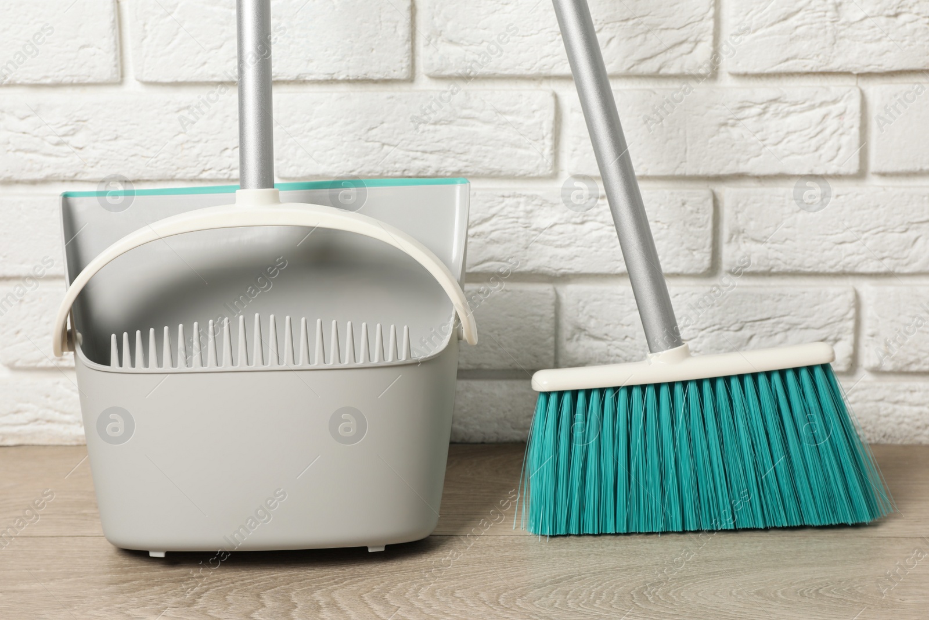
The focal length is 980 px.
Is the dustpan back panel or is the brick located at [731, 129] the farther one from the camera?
the brick
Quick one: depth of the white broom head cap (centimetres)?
about 71 cm
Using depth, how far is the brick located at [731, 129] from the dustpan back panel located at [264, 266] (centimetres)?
about 42 cm
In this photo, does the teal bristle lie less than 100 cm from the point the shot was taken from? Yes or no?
yes
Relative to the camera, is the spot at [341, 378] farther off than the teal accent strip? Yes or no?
no
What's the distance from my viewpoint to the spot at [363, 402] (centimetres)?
about 63 cm
